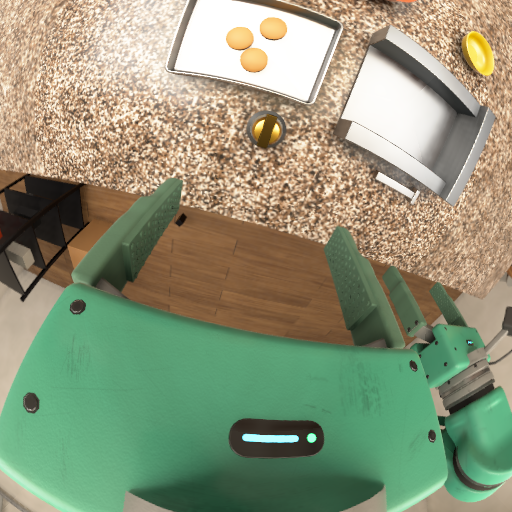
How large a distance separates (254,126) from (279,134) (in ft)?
0.119

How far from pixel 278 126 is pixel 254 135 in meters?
0.036

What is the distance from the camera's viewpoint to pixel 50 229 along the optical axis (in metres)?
1.076

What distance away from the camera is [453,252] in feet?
1.422

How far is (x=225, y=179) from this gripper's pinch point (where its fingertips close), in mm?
244

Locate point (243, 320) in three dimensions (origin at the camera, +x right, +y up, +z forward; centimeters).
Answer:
(-11.9, -61.6, 207.5)

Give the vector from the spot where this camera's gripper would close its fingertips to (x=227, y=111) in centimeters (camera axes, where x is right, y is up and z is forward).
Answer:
(-4.5, 19.3, 14.5)

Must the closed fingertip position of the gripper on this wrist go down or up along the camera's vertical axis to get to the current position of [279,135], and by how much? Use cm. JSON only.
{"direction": "up", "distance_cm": 14.1}

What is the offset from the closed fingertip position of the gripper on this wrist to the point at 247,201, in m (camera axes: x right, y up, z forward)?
(-0.017, 0.069, 0.239)

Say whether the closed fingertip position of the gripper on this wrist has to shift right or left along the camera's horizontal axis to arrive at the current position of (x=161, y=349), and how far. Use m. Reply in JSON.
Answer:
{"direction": "left", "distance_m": 0.021}

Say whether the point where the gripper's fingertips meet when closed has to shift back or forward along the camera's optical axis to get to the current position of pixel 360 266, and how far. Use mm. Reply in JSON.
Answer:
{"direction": "back", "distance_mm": 31}

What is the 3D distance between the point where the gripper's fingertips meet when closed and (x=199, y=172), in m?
0.255

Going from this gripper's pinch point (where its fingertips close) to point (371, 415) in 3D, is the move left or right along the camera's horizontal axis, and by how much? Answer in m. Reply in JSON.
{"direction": "right", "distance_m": 0.025}

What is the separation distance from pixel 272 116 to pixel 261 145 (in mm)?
44

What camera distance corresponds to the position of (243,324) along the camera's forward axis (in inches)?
83.33

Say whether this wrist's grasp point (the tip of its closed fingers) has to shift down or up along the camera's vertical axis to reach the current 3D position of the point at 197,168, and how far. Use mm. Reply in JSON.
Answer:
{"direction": "up", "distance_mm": 120}

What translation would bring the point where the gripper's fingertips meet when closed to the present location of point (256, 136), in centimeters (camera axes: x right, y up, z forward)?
(-0.1, 13.8, 13.4)

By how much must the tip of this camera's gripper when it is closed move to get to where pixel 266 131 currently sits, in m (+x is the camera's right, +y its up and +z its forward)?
(0.012, 0.143, 0.128)

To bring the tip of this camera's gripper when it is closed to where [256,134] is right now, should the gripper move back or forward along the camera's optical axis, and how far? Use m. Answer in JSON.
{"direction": "forward", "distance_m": 0.132}

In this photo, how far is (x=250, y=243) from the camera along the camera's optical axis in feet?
5.019
